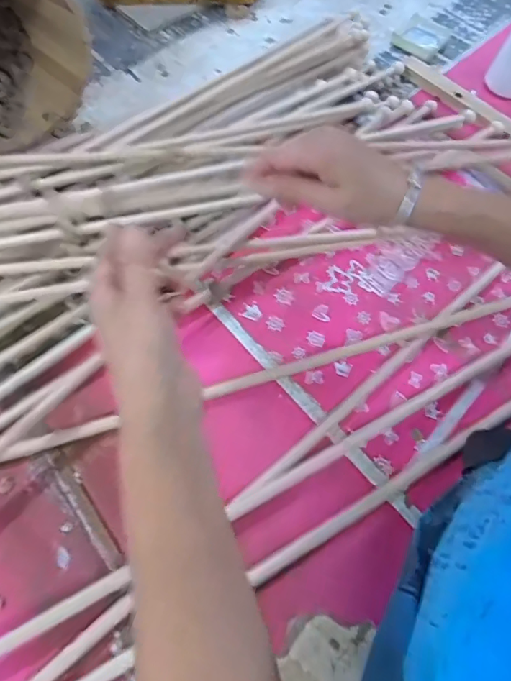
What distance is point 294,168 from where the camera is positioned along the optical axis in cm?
36.6

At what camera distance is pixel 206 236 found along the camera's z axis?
1.782ft

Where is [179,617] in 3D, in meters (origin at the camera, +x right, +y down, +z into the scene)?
(-0.038, 0.130, 0.296)

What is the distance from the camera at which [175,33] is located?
0.653m

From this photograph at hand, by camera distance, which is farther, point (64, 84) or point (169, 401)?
point (64, 84)

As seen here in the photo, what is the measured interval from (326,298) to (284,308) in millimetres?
46

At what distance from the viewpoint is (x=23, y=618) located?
1.382 ft

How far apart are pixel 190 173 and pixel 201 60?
0.848 ft

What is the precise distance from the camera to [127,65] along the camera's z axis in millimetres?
632

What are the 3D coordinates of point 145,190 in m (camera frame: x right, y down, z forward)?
(-0.118, -0.162, 0.499)

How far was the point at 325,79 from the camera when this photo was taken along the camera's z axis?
0.602 meters

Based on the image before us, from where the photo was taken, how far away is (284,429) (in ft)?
1.551

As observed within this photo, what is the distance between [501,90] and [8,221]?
649 mm

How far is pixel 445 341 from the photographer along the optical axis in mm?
509

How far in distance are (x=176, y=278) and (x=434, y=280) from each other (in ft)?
0.912

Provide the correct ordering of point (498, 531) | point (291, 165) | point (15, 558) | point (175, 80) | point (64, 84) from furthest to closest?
point (175, 80) → point (64, 84) → point (15, 558) → point (291, 165) → point (498, 531)

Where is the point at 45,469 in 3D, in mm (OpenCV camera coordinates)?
(-173, 95, 455)

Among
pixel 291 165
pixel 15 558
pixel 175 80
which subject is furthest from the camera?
pixel 175 80

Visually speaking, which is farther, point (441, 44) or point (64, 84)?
point (441, 44)

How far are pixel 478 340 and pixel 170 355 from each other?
33.5 centimetres

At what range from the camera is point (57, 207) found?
0.482m

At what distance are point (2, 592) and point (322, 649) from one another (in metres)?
0.238

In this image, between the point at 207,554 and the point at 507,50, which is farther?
the point at 507,50
